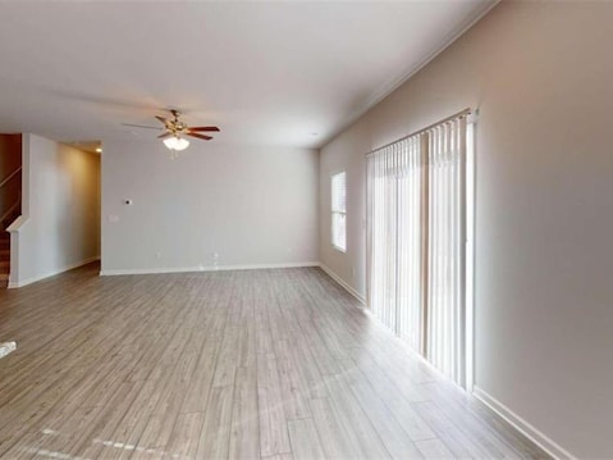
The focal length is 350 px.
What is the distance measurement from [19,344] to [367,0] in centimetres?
448

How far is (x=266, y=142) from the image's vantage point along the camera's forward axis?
760cm

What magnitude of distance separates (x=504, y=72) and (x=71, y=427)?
3605mm

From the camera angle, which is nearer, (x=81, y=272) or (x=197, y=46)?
(x=197, y=46)

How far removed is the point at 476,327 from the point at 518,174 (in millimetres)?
1125

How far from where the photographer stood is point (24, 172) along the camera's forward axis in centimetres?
653

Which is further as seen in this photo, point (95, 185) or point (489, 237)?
point (95, 185)

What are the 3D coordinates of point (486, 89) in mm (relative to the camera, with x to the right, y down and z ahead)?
(1261, -983, 2434)

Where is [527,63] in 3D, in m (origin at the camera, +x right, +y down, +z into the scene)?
(1.32, -0.99, 2.08)

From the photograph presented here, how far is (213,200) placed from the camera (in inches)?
311

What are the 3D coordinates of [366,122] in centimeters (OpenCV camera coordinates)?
(87, -154, 501)

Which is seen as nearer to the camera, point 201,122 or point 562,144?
point 562,144

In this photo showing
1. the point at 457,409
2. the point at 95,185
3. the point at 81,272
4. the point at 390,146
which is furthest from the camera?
the point at 95,185

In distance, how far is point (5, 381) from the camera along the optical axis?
2821 mm

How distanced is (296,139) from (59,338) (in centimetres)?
517

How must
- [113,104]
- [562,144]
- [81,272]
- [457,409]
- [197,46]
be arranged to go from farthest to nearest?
[81,272], [113,104], [197,46], [457,409], [562,144]

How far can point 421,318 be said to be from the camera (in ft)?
10.7

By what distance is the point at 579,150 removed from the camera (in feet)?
5.83

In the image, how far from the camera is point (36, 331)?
3.99m

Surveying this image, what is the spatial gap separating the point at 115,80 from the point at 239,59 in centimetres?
154

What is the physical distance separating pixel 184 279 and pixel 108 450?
5065 mm

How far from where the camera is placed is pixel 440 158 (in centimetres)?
292

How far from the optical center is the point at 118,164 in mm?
7395
